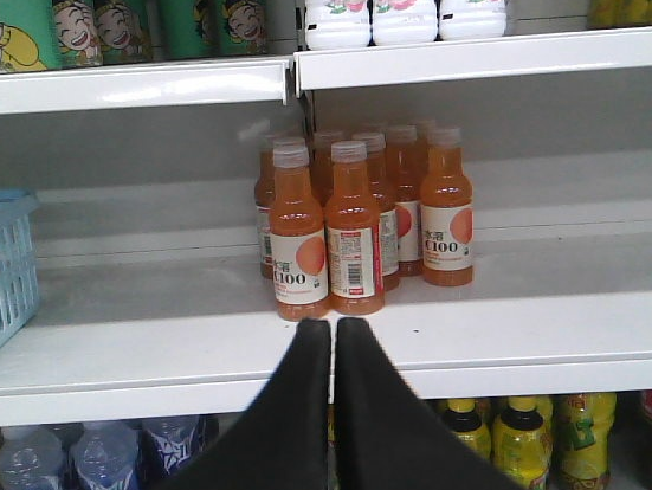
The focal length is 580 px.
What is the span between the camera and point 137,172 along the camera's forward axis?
0.860 meters

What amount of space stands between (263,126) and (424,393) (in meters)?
0.452

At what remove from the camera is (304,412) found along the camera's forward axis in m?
0.083

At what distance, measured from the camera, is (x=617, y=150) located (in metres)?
0.846

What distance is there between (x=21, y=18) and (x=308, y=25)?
250 millimetres

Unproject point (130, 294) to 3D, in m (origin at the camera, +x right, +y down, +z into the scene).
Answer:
(-0.259, 0.065, 0.786)

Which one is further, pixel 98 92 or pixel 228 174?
pixel 228 174

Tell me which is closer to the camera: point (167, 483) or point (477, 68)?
point (167, 483)

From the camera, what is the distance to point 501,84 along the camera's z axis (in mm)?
815

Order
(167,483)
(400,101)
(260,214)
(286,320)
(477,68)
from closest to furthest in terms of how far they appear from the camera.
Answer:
1. (167,483)
2. (477,68)
3. (286,320)
4. (260,214)
5. (400,101)

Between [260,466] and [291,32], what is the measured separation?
2.573 ft

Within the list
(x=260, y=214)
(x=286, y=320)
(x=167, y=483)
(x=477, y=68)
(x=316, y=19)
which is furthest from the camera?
(x=260, y=214)

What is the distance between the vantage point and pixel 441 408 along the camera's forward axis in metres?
0.697

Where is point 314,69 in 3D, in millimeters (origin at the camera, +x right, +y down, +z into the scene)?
(-10, -143, 469)

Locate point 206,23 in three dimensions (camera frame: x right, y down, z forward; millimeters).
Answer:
(-152, -283, 736)

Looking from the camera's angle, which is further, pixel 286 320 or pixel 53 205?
pixel 53 205

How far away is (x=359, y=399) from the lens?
87 millimetres

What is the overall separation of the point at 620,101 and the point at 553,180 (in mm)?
141

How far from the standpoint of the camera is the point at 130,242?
2.924 ft

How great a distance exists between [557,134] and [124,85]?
0.619 m

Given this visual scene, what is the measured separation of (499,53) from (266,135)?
444mm

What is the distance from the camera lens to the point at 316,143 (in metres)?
0.710

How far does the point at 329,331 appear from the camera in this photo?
11.1cm
